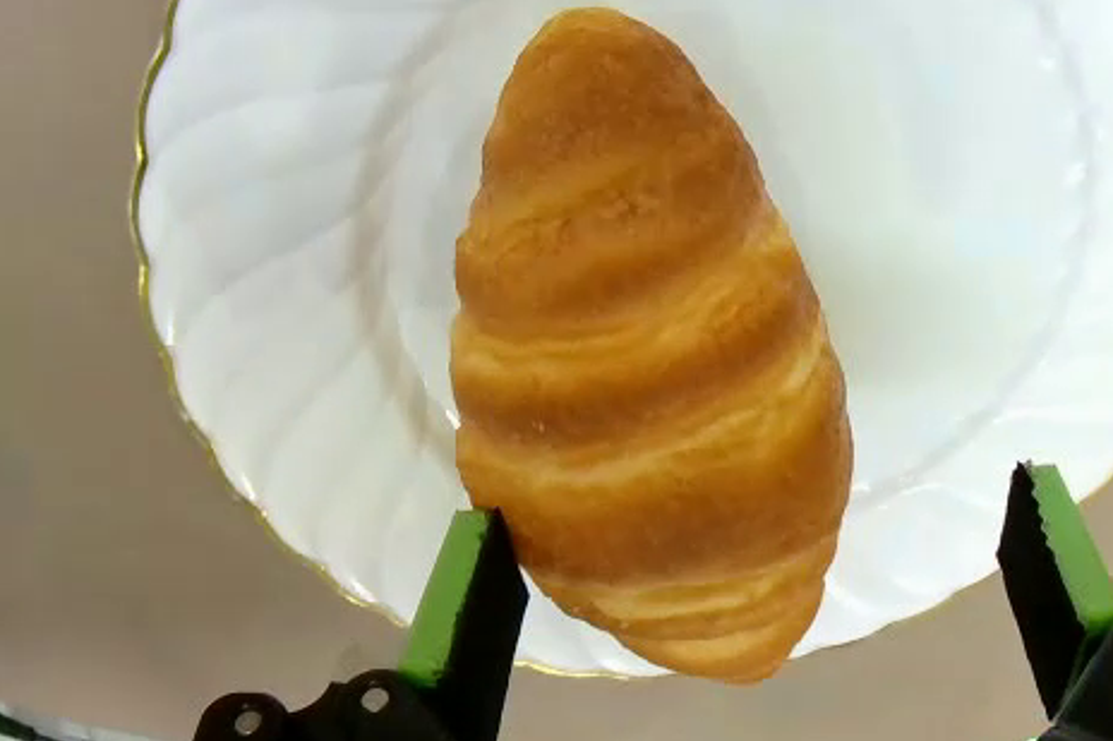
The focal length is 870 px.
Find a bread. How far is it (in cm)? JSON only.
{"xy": [651, 389], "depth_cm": 12.5}
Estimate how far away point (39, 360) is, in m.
0.150
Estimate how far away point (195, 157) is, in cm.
12.5
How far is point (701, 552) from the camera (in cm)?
12.9
